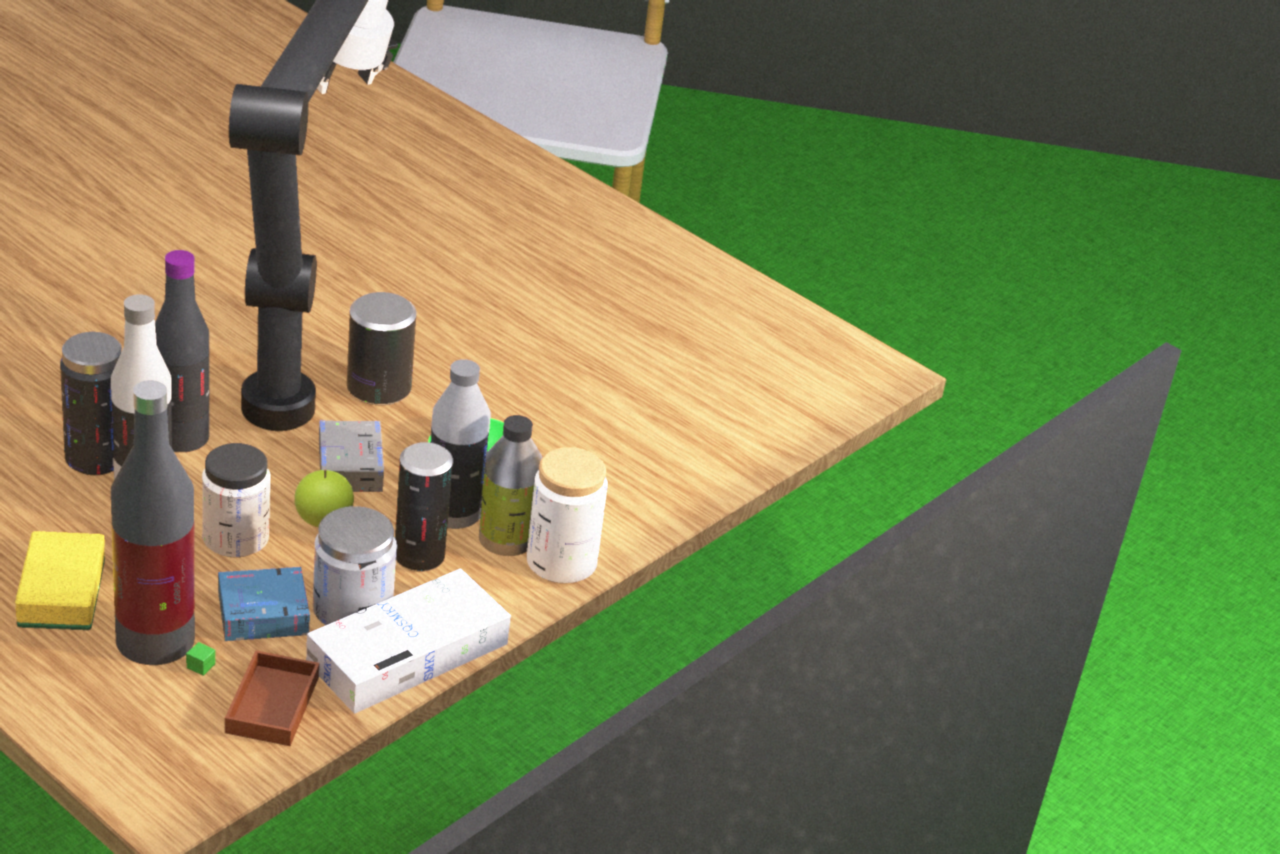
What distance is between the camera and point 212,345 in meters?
2.623

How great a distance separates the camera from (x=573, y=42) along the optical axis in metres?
3.879

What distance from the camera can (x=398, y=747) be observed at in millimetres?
3132

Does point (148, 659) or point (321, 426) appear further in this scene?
point (321, 426)

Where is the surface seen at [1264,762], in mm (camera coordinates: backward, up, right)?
(-3304, -488, 908)

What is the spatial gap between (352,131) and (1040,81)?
204.4 centimetres

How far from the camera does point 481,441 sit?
7.712 feet

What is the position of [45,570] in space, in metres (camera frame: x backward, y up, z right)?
(-2.232, -0.141, -0.584)

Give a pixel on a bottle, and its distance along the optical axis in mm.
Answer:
(153, 540), 2098 mm

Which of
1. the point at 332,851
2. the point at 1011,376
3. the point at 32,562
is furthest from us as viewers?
the point at 1011,376

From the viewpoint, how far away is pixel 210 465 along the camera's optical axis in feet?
7.476

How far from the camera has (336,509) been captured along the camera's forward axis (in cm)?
235.3

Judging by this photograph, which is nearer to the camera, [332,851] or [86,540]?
[86,540]

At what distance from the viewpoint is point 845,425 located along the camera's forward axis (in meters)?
2.636

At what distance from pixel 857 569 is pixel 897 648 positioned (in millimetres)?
194

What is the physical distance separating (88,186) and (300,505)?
0.728 metres

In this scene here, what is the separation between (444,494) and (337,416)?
298 millimetres

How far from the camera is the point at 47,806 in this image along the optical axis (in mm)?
2974

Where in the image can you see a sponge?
[60, 581]
